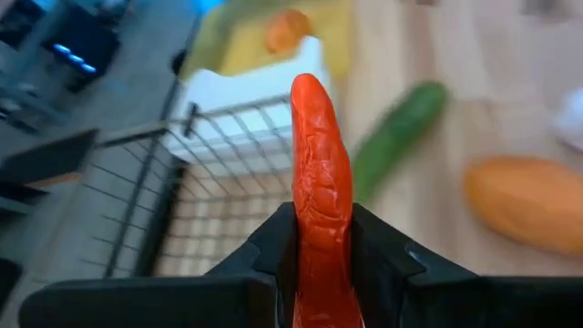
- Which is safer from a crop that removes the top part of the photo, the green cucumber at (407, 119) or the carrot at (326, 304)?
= the carrot
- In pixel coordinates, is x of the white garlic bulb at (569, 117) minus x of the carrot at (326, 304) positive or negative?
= positive
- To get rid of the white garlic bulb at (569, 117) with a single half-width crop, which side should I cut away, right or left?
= right
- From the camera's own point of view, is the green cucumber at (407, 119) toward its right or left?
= right
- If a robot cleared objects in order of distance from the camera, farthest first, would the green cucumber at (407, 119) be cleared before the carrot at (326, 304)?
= yes
